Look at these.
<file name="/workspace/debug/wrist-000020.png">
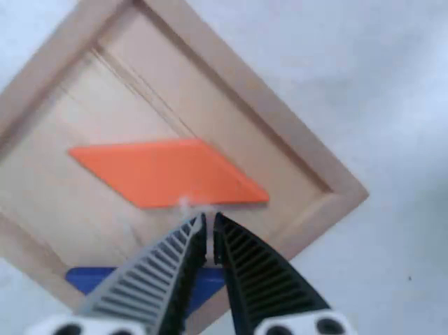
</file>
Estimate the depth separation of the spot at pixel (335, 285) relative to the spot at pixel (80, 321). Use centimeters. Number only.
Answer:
6.3
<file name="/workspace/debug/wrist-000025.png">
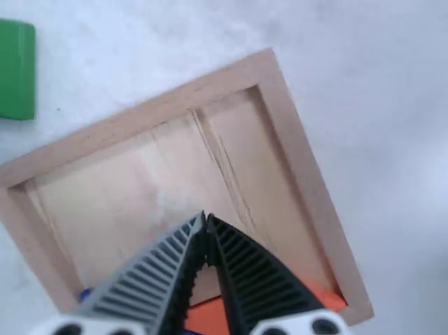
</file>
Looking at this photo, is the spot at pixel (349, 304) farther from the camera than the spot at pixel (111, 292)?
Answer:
Yes.
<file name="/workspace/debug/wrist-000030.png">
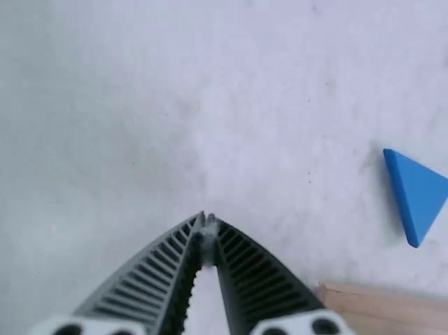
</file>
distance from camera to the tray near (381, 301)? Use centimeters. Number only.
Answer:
15.2
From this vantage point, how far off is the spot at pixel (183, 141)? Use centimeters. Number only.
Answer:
14.6
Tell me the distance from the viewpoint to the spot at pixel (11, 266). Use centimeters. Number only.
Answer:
15.0
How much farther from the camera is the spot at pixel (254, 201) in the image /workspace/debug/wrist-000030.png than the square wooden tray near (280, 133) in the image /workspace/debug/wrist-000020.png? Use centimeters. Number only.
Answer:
2.8
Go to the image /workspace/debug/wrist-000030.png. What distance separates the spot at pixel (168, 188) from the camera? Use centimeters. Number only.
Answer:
14.8
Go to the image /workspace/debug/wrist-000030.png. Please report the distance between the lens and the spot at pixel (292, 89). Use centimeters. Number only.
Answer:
14.5
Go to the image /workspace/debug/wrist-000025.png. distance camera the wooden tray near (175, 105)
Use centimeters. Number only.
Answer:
12.7
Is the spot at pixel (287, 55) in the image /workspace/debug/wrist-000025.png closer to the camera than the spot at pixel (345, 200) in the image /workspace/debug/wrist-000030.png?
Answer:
Yes.
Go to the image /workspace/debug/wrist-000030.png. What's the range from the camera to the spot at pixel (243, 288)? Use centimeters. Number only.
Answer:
9.4
